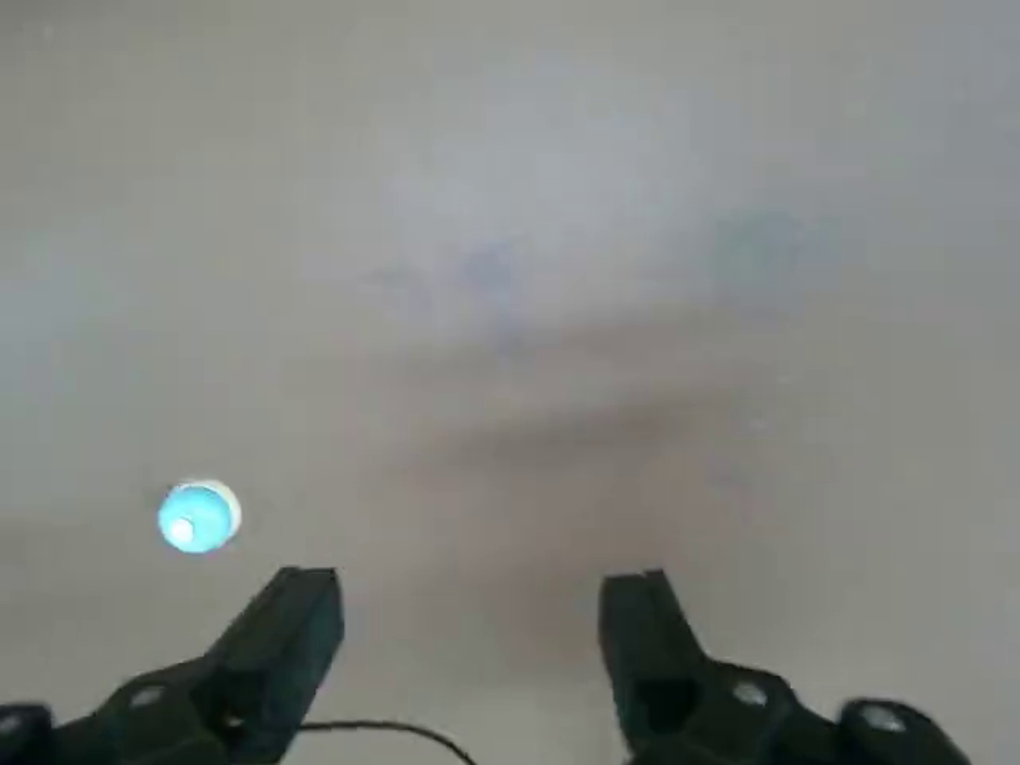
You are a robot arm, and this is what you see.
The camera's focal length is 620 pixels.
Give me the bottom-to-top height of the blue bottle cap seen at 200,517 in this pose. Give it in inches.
Approximately 1.5 in.
